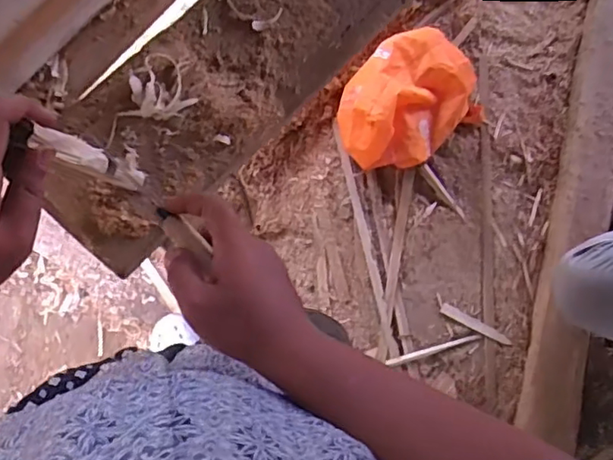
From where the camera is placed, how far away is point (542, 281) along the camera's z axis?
4.623 ft

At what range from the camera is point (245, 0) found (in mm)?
646

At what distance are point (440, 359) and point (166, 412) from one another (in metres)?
1.124

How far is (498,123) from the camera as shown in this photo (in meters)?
1.511

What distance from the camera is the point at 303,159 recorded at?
1388mm

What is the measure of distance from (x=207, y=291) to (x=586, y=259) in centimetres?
102.9

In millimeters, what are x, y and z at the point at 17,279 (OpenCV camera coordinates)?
(-684, 118, 1411)

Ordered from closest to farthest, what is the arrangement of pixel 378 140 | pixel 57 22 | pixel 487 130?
pixel 57 22, pixel 378 140, pixel 487 130

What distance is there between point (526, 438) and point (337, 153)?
3.717 feet

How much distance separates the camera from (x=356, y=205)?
139.9 centimetres

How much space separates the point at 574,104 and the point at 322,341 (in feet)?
4.539

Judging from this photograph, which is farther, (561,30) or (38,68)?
(561,30)

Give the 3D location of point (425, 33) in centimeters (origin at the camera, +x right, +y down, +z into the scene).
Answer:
(28.6, -47.5, 143.7)

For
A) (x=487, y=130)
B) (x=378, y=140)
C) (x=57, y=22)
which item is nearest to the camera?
(x=57, y=22)

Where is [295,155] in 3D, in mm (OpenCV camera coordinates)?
(-25, -171, 1379)

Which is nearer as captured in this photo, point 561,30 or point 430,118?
point 430,118

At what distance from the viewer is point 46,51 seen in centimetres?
58.5

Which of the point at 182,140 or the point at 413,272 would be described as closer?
the point at 182,140

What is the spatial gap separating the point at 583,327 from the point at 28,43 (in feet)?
3.755

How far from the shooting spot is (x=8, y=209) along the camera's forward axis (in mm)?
357

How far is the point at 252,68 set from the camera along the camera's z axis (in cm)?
63.1

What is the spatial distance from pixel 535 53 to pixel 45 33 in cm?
136.1

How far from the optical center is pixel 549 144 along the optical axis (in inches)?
59.83
